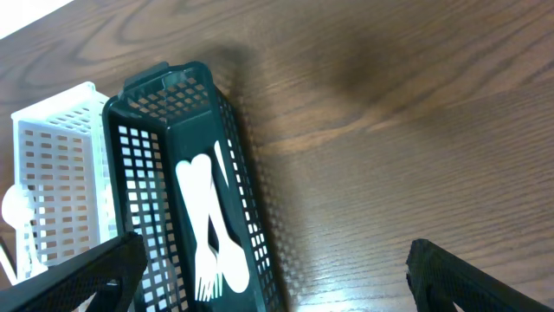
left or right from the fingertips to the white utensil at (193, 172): left
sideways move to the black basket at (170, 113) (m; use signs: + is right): -0.124
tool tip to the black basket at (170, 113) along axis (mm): 246
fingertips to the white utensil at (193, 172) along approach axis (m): 0.216
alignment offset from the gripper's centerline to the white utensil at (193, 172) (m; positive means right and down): [-0.096, 0.083]
